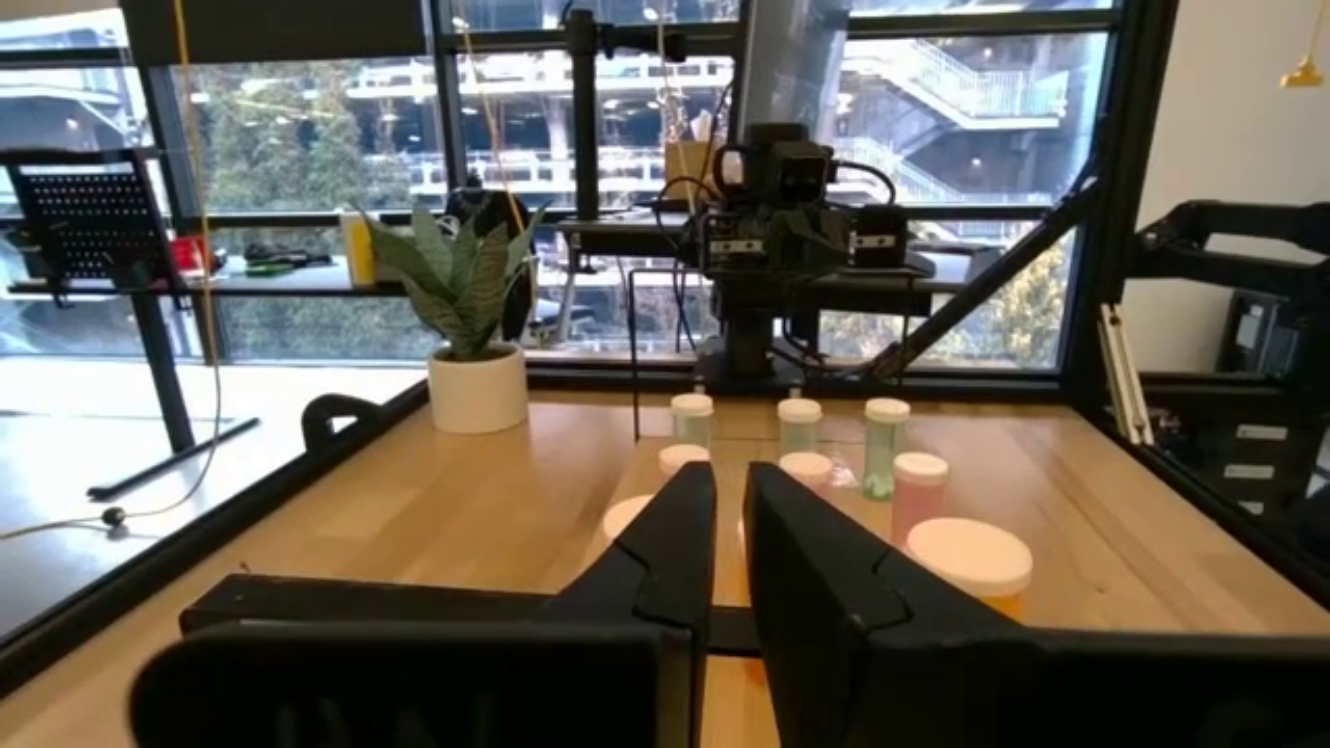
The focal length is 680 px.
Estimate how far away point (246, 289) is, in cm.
208.2
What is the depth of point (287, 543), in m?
0.484
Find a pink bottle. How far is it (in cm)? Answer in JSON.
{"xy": [921, 470], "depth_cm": 33.7}
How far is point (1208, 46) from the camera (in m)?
2.323
